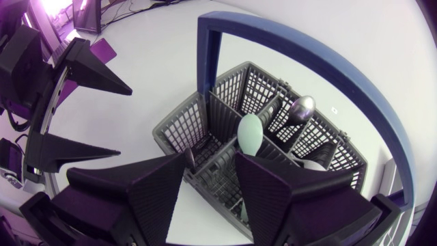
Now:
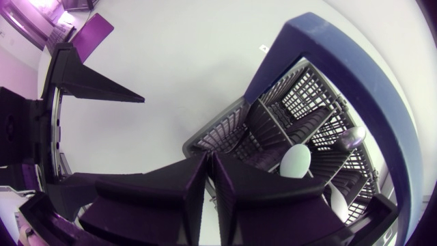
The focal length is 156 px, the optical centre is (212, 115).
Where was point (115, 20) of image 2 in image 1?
[118, 49]
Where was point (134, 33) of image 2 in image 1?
[133, 62]
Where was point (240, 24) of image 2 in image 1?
[226, 61]
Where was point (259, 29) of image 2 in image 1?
hidden
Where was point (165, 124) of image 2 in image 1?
[150, 142]
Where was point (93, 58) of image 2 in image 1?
hidden
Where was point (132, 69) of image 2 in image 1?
hidden
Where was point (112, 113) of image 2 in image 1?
[104, 128]
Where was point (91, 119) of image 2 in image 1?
[83, 130]
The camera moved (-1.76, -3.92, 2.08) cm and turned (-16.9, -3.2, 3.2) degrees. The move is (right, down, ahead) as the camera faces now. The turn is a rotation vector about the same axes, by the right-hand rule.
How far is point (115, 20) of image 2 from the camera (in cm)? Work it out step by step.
In image 1: (118, 49)
Lens distortion: too large to triangulate
Depth by eye: about 34.5 cm
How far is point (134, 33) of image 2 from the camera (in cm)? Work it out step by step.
In image 1: (133, 62)
Lens distortion: too large to triangulate
Depth by eye: about 31.5 cm
